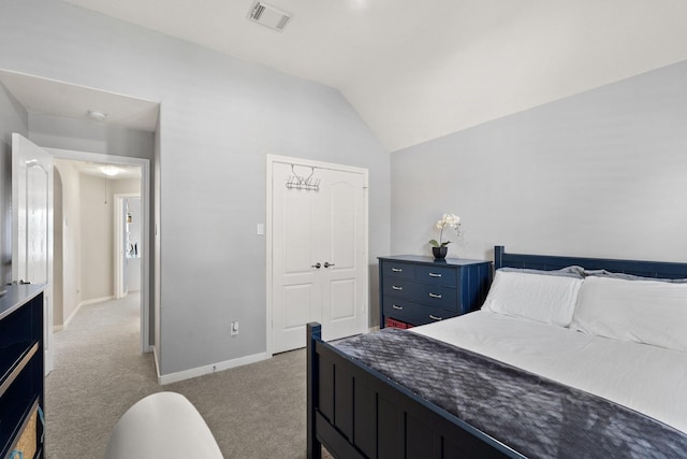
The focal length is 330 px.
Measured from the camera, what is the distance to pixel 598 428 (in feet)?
3.49

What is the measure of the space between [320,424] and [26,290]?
5.49 feet

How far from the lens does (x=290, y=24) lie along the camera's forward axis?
271cm

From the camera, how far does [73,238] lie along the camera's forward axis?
5.11 meters

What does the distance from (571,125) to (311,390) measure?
2.85 m

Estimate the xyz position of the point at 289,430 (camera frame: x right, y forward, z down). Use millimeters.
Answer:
(-356, 2148, 1317)

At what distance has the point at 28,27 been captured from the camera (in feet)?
7.64

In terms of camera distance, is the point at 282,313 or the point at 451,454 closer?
the point at 451,454

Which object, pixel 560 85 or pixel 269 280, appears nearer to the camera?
pixel 560 85

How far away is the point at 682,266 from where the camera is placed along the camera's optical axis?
2.14 meters

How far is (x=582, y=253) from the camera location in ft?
8.66

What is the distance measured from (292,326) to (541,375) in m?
2.57

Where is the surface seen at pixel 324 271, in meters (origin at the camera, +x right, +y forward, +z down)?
(-0.22, 3.83, 0.49)

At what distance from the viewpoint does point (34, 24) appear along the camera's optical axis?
7.70 ft

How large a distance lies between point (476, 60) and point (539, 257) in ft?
5.88

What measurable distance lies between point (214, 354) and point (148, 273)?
4.09 feet

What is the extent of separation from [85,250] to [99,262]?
318mm

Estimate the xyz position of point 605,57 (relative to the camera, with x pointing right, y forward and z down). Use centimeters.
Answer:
(190, 237, -124)

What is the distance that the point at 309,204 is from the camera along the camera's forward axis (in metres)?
3.70

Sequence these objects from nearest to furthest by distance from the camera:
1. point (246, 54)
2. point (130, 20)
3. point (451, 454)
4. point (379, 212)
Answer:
point (451, 454), point (130, 20), point (246, 54), point (379, 212)

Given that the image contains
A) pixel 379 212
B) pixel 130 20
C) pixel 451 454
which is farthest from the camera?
pixel 379 212

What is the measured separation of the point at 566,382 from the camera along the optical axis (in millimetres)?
1473
